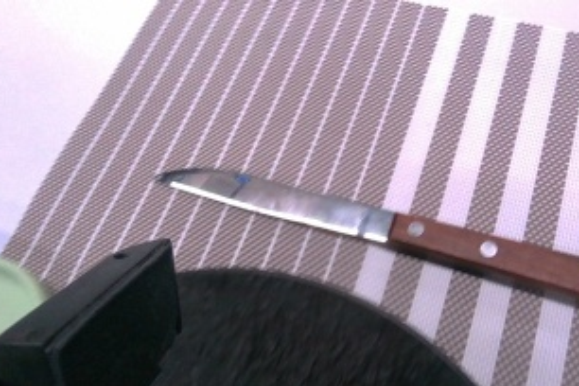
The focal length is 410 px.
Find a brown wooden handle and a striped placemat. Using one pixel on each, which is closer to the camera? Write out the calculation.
Brown wooden handle: at (538, 267), depth ≈ 14.5 cm
Striped placemat: at (547, 137), depth ≈ 17.3 cm
Compare the depths: 14.5 < 17.3
Answer: brown wooden handle
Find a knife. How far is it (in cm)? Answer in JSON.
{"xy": [479, 252], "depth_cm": 14.9}
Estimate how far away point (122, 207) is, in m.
0.180
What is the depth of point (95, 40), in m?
0.216
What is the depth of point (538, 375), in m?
0.143
